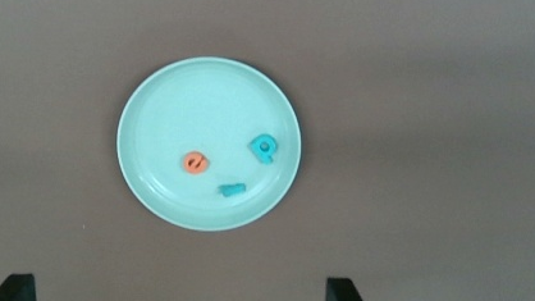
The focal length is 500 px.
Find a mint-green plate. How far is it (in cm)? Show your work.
Position in the image: (207, 105)
Opposite edges: (118, 144), (300, 144)
Apparent size = 300 - 118 = 182 px
True size ~ 19.7 cm
Distance = focal length * true size / apparent size = 500 * 19.7 / 182 = 54.1 cm
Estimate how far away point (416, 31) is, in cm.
52.2
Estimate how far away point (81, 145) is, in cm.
56.4
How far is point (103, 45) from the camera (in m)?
0.532
